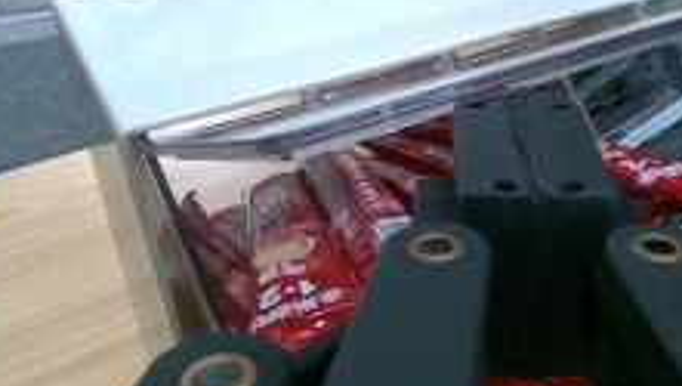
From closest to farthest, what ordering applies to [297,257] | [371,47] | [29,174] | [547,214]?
[547,214] → [297,257] → [371,47] → [29,174]

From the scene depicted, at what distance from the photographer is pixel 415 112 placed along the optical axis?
17.3cm

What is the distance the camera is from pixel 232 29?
190mm

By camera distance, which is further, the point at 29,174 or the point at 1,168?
the point at 1,168

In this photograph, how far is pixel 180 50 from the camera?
7.16 inches

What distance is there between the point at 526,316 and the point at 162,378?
0.049m

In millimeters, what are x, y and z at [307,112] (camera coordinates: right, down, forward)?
(-8, -21, 177)

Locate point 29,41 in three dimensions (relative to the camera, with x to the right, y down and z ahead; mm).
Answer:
(-684, -342, 1630)

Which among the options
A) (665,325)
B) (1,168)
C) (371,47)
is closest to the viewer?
(665,325)

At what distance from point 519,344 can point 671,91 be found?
0.636 feet

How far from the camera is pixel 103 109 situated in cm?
16.7

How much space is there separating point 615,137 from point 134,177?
0.525 feet

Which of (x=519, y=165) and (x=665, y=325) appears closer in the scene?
(x=665, y=325)

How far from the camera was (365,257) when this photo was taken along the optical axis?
166mm

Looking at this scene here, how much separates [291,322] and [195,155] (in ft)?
0.151

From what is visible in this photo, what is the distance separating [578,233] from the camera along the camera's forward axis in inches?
3.36

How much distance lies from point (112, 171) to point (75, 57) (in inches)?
1.20

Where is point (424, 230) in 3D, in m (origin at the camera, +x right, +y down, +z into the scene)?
(0.010, 0.005, 0.082)

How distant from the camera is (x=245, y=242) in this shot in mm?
201

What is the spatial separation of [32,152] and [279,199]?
4.244ft

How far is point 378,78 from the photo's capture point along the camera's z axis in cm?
18.4

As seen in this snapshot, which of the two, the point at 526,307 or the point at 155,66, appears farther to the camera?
the point at 155,66

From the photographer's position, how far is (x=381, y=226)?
0.561ft
